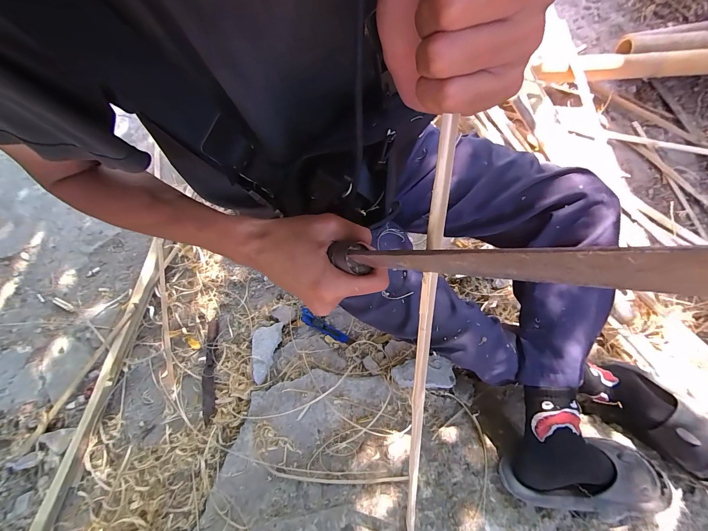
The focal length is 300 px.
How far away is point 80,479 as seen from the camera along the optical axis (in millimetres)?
710

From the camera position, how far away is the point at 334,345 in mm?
768

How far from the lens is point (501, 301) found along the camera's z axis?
82.1 centimetres

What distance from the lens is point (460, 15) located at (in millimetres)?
125

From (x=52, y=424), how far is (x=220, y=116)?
38.33 inches

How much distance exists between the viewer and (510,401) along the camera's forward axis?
2.334 feet

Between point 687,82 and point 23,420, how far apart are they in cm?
226.1

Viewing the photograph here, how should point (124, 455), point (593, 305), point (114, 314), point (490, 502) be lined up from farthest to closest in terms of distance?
point (114, 314) → point (124, 455) → point (490, 502) → point (593, 305)

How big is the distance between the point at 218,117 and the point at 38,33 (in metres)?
0.11

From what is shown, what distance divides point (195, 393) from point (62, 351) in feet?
1.34

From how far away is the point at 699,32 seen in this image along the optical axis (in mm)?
1006

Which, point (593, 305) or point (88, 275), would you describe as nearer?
point (593, 305)

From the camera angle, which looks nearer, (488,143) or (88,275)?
(488,143)

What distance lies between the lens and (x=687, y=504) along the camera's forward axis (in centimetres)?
60.2

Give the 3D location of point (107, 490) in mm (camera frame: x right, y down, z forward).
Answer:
(-560, 511, 691)

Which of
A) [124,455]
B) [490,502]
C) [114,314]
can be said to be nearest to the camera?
[490,502]

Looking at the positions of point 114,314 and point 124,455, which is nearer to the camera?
point 124,455

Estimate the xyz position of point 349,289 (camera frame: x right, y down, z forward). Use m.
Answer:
(-0.004, 0.020, 0.252)

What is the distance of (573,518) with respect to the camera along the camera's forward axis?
0.59 metres

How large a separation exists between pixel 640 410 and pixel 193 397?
1024mm

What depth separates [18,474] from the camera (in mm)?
731

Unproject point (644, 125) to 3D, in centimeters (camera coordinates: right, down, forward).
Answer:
(95.7, -46.2, 100.2)

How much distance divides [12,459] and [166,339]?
1.525ft
